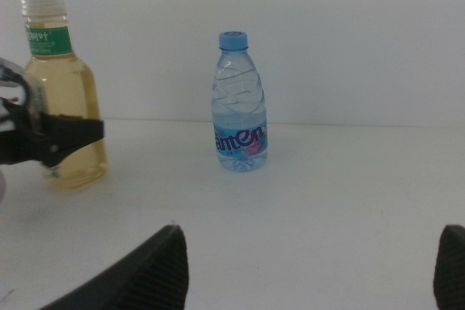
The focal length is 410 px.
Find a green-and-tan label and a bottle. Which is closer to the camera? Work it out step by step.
Green-and-tan label: at (49, 39), depth ≈ 42.0 cm
Bottle: at (238, 107), depth ≈ 48.0 cm
Depths: 42.0 < 48.0
Answer: green-and-tan label
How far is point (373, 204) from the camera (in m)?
0.453
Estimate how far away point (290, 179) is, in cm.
50.3
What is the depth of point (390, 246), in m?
0.389
